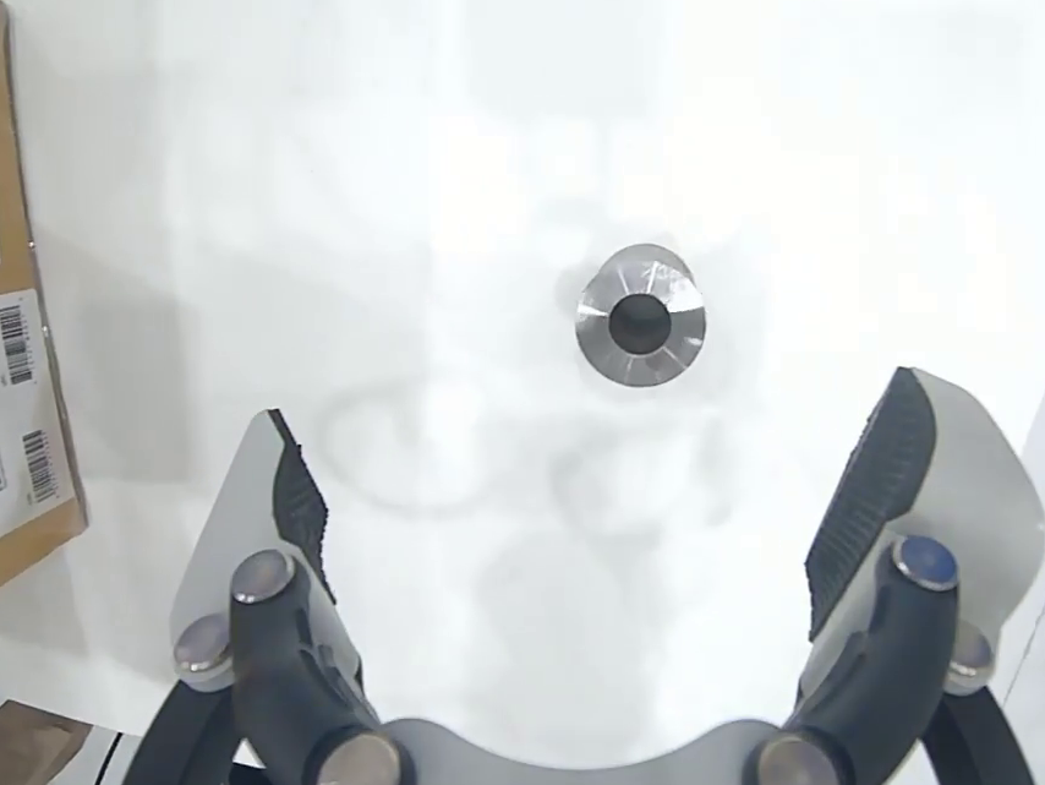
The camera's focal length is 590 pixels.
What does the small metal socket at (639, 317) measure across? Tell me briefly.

37mm wide.

